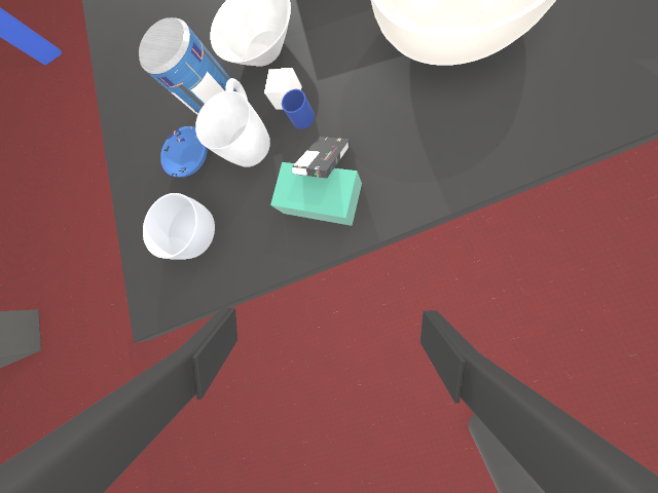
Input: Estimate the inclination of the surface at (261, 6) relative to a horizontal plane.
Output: Approx. 53°
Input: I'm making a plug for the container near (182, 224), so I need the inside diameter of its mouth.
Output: Approx. 3.3 inches
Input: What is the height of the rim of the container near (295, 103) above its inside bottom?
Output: Approx. 1.2 inches
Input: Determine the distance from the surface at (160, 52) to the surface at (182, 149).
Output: Approx. 5.3 inches
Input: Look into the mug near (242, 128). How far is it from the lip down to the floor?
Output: Approx. 2.3 inches
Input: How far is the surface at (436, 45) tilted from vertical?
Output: Approx. 3°
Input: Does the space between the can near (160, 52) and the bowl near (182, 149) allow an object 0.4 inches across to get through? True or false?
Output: True
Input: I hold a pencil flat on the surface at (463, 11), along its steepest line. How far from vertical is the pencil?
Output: Approx. 90°
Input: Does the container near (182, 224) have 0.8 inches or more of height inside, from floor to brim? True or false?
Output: True
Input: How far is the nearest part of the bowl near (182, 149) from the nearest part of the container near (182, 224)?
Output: Approx. 1.3 inches
